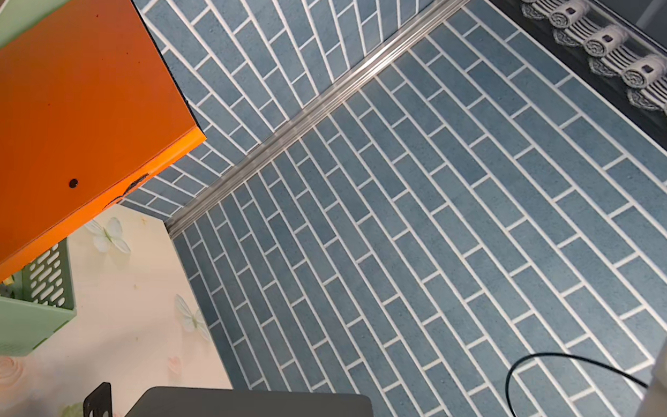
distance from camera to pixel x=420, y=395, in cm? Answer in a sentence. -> From the viewpoint of this photo, pixel x=420, y=395 is 66.7 cm away.
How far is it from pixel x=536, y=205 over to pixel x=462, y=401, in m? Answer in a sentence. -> The real-world distance between pixel x=536, y=205 and pixel x=462, y=401 is approximately 0.334 m.
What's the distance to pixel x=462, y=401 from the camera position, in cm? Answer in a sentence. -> Pixel x=462, y=401 sits 65.3 cm from the camera.
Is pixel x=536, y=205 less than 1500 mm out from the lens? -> Yes.
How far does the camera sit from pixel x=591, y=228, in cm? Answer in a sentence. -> From the lens, pixel x=591, y=228 is about 66.8 cm away.
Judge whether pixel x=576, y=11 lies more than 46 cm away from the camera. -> Yes.
